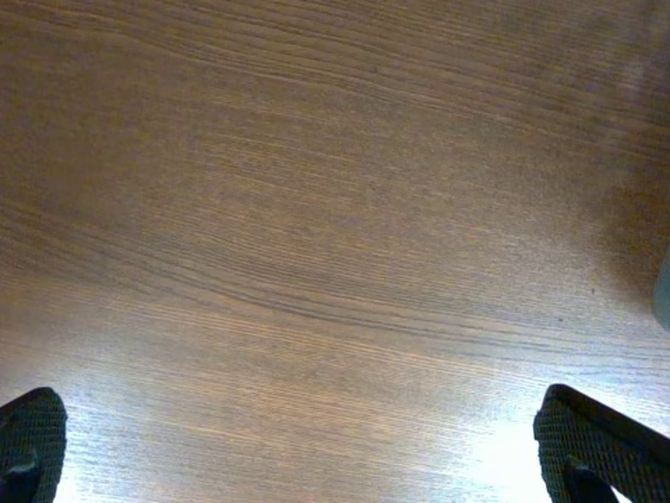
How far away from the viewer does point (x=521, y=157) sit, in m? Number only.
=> 0.326
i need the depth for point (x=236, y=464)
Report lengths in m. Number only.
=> 0.358
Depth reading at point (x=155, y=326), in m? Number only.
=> 0.336
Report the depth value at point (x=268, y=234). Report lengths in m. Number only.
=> 0.328
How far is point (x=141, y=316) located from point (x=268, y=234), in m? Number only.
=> 0.115
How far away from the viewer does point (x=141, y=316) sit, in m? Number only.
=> 0.335
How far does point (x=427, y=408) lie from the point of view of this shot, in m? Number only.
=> 0.356
